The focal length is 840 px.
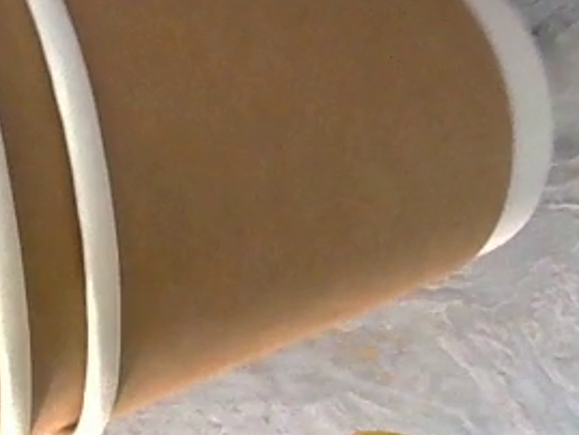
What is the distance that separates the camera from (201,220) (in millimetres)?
115

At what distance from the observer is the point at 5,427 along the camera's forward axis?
0.363 ft

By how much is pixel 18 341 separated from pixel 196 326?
0.027 meters

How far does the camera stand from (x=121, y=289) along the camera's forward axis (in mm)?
109

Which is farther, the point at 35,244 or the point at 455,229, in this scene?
the point at 455,229

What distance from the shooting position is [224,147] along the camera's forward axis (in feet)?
0.383

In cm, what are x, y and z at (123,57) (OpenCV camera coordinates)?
(-2.2, -2.2, 11.0)

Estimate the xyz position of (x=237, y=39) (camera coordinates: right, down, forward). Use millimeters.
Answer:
(-8, -26, 122)

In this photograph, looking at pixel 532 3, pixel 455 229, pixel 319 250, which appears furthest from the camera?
pixel 532 3

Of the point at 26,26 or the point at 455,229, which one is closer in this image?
the point at 26,26

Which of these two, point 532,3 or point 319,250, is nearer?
point 319,250

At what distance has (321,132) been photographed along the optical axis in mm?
127

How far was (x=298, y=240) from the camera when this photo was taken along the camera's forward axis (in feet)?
0.415

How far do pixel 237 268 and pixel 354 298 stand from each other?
2.9 centimetres

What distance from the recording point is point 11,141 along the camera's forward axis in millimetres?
100

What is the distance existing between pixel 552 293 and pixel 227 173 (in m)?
0.105

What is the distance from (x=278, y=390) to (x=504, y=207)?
0.337ft

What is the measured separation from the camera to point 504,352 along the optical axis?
0.205m

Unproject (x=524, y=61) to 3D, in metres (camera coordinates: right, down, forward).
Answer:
(0.042, -0.029, 0.160)

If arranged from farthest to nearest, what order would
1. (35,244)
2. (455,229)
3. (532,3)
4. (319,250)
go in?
(532,3) > (455,229) > (319,250) > (35,244)

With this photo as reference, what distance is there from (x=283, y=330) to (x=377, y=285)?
0.064 feet

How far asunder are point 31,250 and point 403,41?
0.073 m

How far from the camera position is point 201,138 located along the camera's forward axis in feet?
0.376
